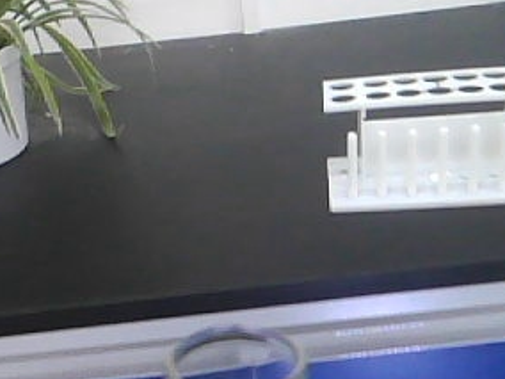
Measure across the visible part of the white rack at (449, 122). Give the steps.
Physical span ~ 12.7 cm
Edge pixels: (447, 72), (454, 206)
Span in pixels = sqrt((454 - 447)**2 + (206 - 72)**2) = 134 px
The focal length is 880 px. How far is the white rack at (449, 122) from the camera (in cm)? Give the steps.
Distance from the camera = focal length * physical span / span in pixels = 880 * 12.7 / 134 = 83.4 cm
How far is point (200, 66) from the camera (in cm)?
122.8
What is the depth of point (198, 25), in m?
1.355
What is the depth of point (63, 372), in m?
0.796
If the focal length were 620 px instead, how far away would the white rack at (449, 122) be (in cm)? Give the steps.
Distance from the camera = focal length * physical span / span in pixels = 620 * 12.7 / 134 = 58.8 cm
